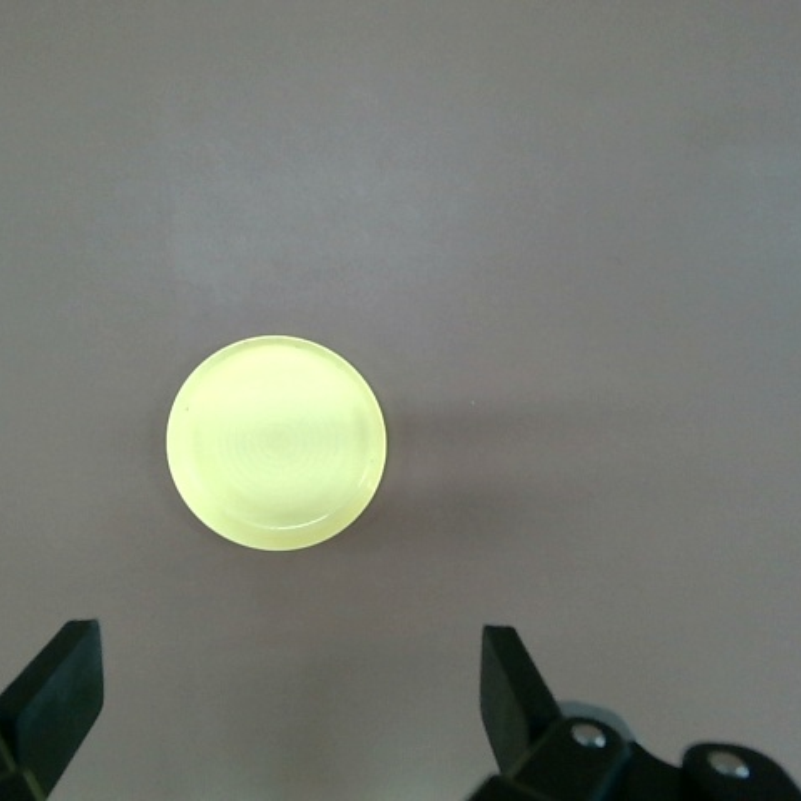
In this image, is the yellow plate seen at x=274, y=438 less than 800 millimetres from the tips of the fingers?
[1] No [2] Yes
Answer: [2] Yes
